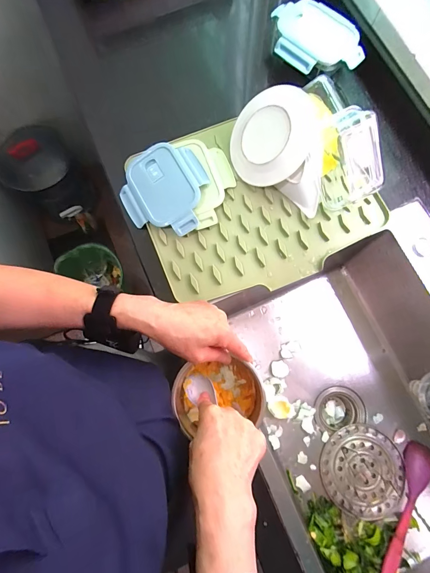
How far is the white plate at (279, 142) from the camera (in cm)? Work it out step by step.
Edges: (274, 85), (274, 185)
Physical size ~ 16.3 cm
Apparent size = 185 - 85 = 100 px
Focal length ~ 290 px
Depth = focal length * physical size / apparent size = 290 * 16.3 / 100 = 47.3 cm
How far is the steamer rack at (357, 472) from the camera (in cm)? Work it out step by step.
Edges: (364, 424), (364, 520)
Physical size ~ 19.6 cm
Apparent size = 520 - 424 = 96 px
Depth = focal length * physical size / apparent size = 290 * 19.6 / 96 = 59.2 cm
